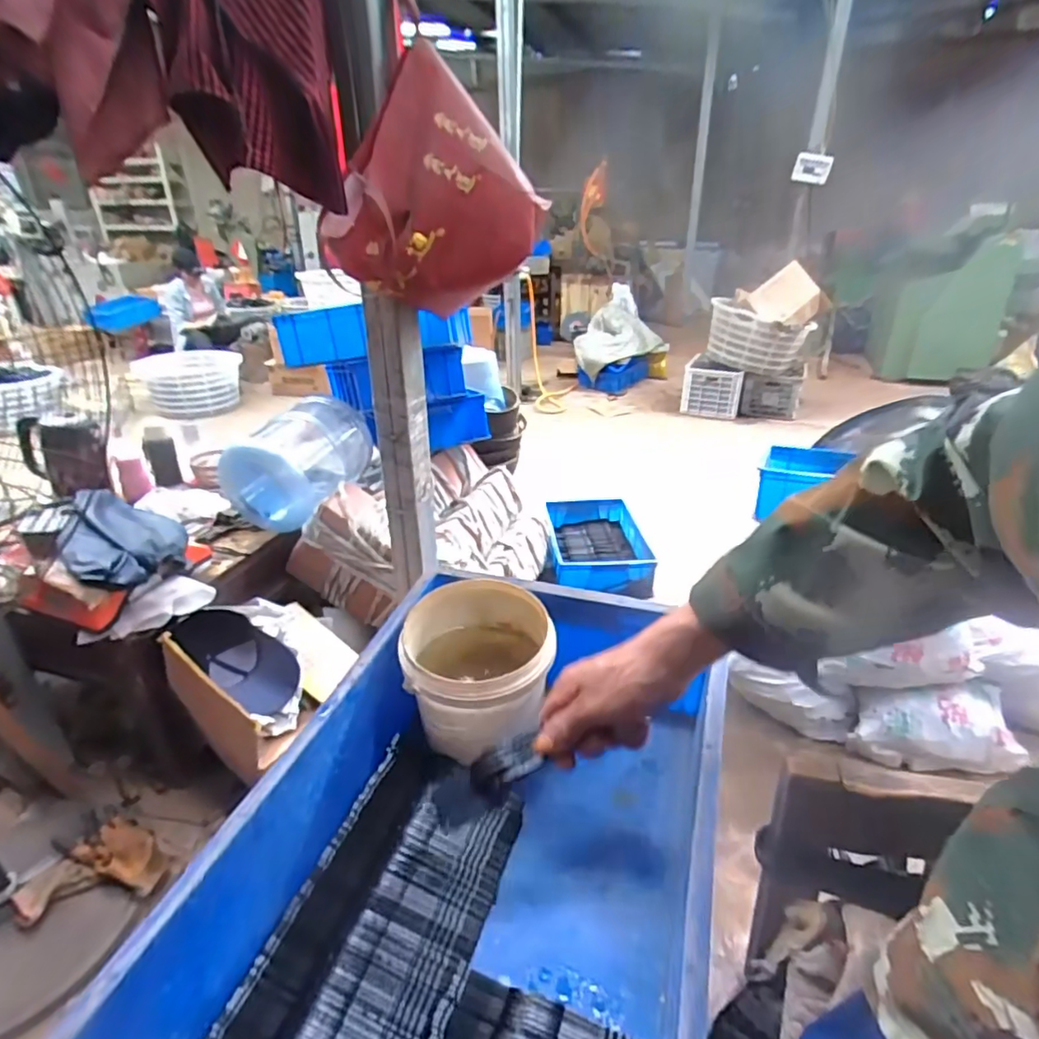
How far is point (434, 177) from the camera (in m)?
0.924
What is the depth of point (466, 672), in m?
0.561
